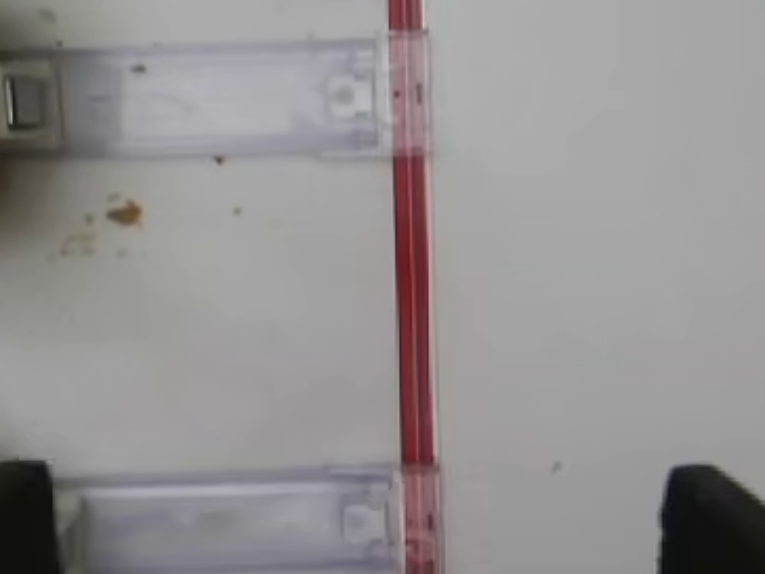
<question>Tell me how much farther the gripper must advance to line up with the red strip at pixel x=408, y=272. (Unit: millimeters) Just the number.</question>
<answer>200</answer>
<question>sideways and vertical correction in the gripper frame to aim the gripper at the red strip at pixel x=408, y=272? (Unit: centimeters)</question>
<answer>1.6 right, 4.8 down</answer>
